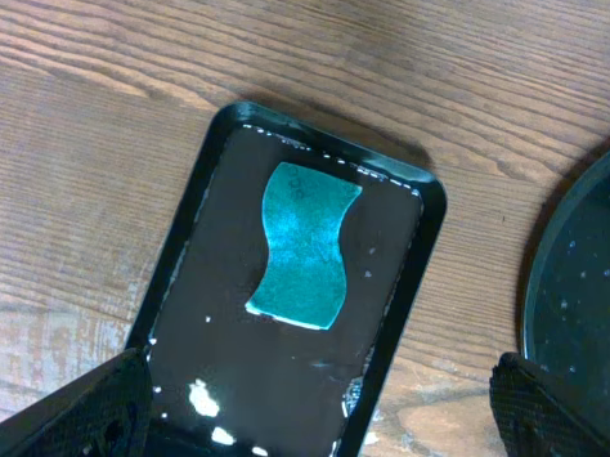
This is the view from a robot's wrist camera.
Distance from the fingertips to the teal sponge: 221 mm.
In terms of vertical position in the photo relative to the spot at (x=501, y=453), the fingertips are further up.
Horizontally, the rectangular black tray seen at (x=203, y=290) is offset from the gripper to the left.
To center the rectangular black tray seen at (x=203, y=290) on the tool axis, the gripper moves 93 mm to the left and 119 mm down.
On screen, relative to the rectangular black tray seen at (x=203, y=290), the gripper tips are lower.
